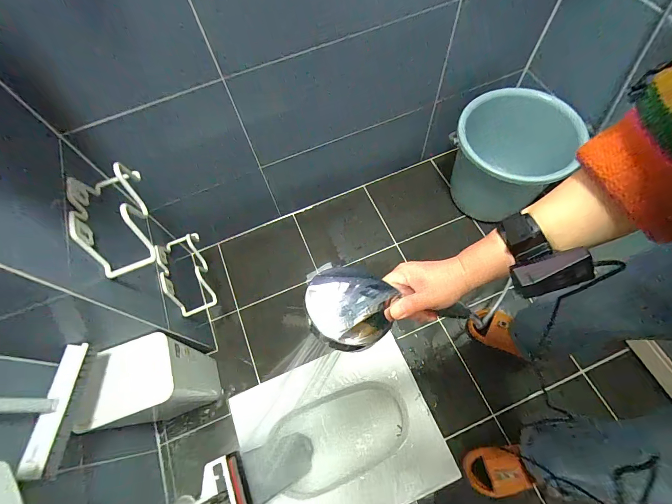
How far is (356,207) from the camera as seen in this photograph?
4.148 ft

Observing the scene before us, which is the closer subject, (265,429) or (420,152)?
(265,429)

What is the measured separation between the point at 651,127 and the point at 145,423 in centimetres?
117.1

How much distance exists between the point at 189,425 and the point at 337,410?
1.460ft

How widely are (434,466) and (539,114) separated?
1084mm

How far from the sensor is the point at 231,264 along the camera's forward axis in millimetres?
1205

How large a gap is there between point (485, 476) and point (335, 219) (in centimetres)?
88.7

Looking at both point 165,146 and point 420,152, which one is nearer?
point 165,146

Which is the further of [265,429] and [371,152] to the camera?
[371,152]

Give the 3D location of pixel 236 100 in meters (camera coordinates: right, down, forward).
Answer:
(-0.245, -0.370, 0.803)

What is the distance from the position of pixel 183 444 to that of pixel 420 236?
0.993 metres

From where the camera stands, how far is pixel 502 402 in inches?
41.16

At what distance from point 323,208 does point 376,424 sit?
759 mm

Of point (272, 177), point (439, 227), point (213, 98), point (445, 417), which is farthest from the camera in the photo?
point (439, 227)

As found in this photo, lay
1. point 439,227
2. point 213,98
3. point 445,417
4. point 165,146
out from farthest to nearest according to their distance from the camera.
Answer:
point 439,227 > point 445,417 > point 165,146 > point 213,98

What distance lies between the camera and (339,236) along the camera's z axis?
3.965 feet

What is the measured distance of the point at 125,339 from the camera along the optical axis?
29.54 inches

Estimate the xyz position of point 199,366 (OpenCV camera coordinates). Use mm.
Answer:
(-402, 336, 965)

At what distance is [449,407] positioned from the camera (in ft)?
3.124

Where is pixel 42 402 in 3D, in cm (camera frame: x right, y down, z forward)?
(-51.5, 26.3, 57.5)

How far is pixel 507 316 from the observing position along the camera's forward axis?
0.952 meters

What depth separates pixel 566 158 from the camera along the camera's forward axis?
1.075 metres

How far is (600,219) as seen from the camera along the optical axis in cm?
31.6
